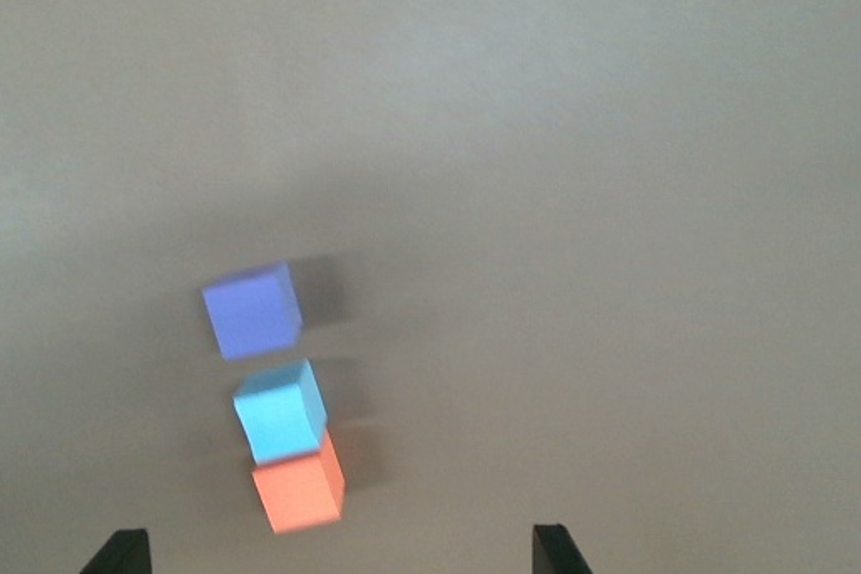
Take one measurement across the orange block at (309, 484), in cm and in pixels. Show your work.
Real size: about 7.5 cm
Endpoints: (263, 502), (342, 472)
Size in pixels = sqrt((342 - 263)^2 + (502 - 472)^2) = 85 px
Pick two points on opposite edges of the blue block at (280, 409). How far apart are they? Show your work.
Real size: about 7.8 cm
Endpoints: (270, 371), (293, 456)
Size in pixels = sqrt((293 - 270)^2 + (456 - 371)^2) = 88 px
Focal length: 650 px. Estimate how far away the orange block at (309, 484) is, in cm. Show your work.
Distance from the camera = focal length * real size / size in pixels = 650 * 7.5 / 85 = 57.4 cm
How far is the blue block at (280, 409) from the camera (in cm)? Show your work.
Distance from the camera = focal length * real size / size in pixels = 650 * 7.8 / 88 = 57.6 cm
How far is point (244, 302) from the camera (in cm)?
51.7
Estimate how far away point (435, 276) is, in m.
0.572
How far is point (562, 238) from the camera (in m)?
0.559
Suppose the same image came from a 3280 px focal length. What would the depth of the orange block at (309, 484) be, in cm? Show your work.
Distance from the camera = focal length * real size / size in pixels = 3280 * 7.5 / 85 = 289.4 cm
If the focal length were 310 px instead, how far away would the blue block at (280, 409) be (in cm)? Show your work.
Distance from the camera = focal length * real size / size in pixels = 310 * 7.8 / 88 = 27.5 cm
